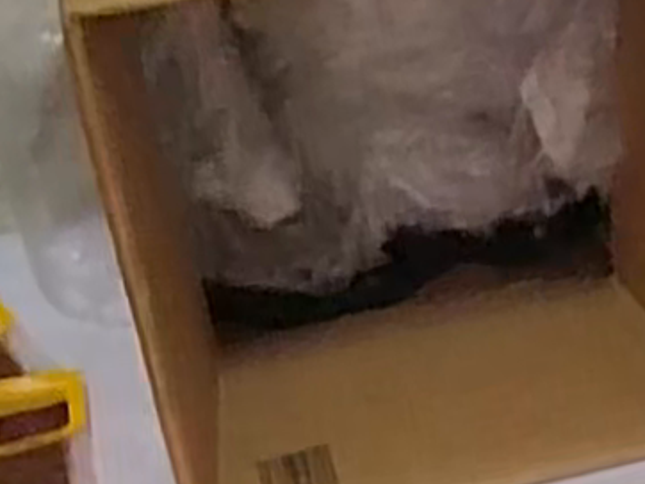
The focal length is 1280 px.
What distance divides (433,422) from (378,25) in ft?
0.616

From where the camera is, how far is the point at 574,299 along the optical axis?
662 millimetres

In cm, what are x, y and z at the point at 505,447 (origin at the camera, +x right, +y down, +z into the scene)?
(8.4, 9.5, 58.7)

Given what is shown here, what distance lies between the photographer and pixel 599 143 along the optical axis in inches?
24.11

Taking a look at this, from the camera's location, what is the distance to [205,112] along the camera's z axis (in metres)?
0.629

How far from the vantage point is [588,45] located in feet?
1.917

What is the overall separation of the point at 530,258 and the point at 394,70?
0.157 meters

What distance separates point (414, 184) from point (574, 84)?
0.412ft

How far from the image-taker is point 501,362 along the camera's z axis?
62.9cm

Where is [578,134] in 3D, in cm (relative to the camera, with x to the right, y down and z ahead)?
(12.4, -5.2, 61.1)

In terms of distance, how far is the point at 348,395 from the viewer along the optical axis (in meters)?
0.618

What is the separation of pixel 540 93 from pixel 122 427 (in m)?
0.254

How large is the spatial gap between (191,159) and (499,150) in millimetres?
161

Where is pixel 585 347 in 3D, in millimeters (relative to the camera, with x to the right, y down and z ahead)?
(130, 53, 628)

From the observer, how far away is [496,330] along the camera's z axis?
0.652m

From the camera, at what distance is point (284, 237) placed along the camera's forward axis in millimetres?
659

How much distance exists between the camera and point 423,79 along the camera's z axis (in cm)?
60.3
